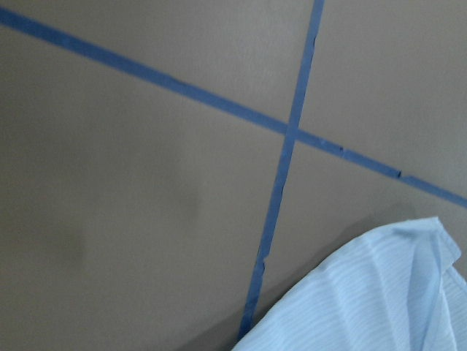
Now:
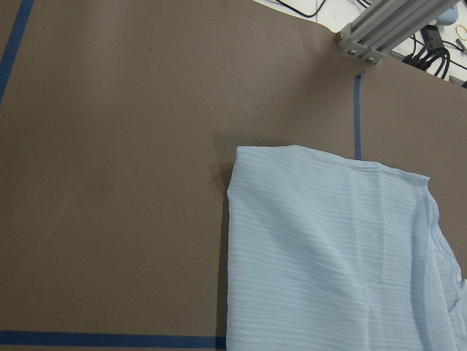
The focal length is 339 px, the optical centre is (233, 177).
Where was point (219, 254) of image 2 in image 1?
out of view
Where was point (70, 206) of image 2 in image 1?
out of view
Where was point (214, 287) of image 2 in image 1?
out of view
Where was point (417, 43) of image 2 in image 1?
out of view
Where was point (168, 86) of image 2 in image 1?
out of view
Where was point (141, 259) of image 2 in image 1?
out of view
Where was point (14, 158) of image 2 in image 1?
out of view
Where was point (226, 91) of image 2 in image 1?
out of view
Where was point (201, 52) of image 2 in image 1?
out of view
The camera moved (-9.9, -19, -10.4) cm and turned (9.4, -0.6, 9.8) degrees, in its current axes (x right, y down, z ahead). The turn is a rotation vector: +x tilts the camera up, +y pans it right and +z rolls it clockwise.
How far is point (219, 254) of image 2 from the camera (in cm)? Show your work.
In image 1: out of view, so can't triangulate
Depth by eye ~ 33.6 cm
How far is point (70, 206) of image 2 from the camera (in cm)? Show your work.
In image 1: out of view, so can't triangulate
Depth by eye ~ 29.5 cm
